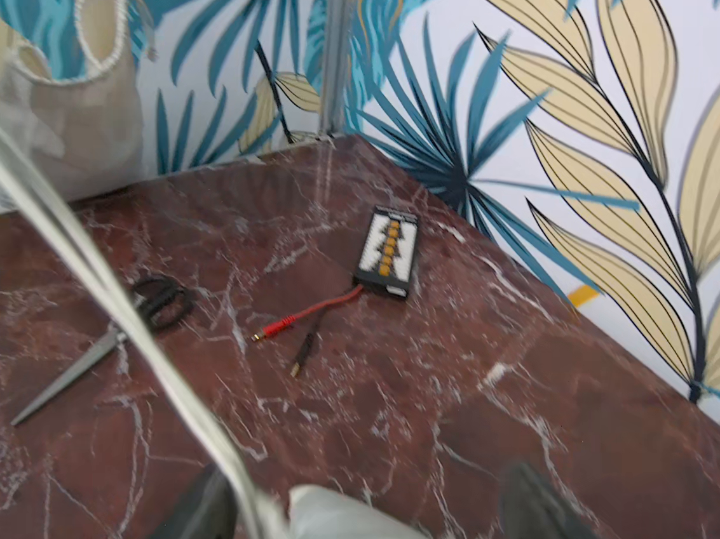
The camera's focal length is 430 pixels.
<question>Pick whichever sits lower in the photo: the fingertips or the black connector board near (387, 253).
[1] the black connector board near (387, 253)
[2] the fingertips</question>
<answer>2</answer>
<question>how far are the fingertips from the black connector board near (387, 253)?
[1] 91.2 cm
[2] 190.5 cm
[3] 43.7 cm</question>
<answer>3</answer>
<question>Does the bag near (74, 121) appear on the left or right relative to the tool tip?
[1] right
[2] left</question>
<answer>2</answer>
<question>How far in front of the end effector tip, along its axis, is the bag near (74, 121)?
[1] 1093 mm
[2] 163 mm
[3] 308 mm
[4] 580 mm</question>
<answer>3</answer>
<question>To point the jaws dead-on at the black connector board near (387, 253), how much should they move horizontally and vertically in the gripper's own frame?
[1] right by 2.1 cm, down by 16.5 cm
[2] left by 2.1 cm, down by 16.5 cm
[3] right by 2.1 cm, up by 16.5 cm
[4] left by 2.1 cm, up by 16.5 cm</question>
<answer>1</answer>
